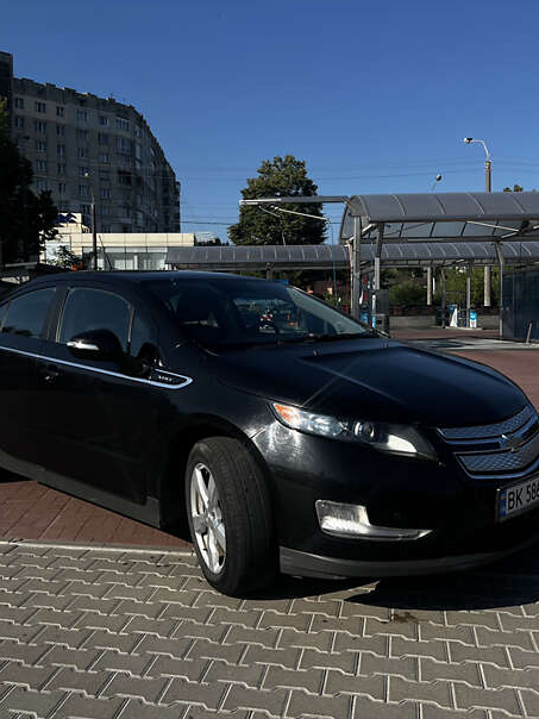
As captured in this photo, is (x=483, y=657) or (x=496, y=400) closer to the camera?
(x=483, y=657)

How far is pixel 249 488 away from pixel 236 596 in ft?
1.88

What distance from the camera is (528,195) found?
73.5ft

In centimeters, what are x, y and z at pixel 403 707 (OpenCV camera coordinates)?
(46, 118, 262)

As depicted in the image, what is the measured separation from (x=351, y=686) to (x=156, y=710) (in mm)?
699

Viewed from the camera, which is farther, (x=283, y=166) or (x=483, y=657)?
(x=283, y=166)

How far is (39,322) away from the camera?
184 inches

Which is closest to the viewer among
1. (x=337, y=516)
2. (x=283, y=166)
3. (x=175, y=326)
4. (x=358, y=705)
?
(x=358, y=705)

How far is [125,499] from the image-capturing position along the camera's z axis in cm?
390

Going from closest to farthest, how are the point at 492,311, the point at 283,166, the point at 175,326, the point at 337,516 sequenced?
the point at 337,516, the point at 175,326, the point at 492,311, the point at 283,166

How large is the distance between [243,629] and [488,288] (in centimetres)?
4543

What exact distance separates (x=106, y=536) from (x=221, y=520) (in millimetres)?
1341

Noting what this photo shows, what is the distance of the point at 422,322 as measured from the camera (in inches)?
1773

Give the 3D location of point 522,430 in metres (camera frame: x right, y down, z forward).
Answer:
(1.15, 0.32, 3.52)

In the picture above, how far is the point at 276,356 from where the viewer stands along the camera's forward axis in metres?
3.71

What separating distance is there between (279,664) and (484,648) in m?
0.82

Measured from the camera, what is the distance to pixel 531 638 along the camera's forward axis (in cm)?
311

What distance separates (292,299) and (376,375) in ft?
4.34

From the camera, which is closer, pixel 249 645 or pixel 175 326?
pixel 249 645

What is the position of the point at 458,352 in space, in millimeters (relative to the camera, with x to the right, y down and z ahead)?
(5229, -181, 21316)

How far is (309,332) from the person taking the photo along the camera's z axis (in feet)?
14.2

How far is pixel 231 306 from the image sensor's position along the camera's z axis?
14.0ft

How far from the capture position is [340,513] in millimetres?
3097
